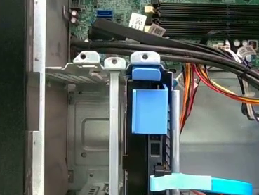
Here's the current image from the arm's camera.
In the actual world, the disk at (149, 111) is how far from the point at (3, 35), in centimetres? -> 8.8 cm
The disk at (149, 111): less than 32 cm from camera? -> Yep
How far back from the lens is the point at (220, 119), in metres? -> Maybe 0.319 m.
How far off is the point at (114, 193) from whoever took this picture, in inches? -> Roughly 6.6 in from the viewpoint.
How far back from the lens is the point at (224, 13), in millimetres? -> Maybe 298 mm.
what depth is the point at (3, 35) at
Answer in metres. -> About 0.148 m from the camera.
